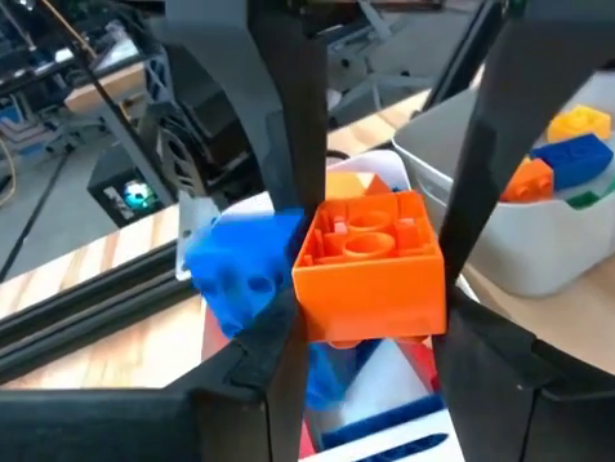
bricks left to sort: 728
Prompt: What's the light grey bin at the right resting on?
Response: The light wood tabletop.

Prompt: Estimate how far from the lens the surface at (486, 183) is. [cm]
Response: approximately 10.4 cm

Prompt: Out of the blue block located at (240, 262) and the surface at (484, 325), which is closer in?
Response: the surface at (484, 325)

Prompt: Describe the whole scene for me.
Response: Black gripper fingers are pinching an orange toy brick, with its hollow side visible. Behind it are blue and orange bricks, and a light grey bin with more bricks sits on a light wood surface. The background is a cluttered workspace with dark equipment on the left.

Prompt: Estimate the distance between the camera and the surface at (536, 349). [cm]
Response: approximately 6.8 cm

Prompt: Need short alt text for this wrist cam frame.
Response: A black robot gripper holds an orange toy brick above a workbench with more colored bricks.

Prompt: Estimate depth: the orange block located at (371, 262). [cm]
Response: approximately 8.8 cm

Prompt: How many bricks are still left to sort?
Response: There are 728 bricks left to sort.

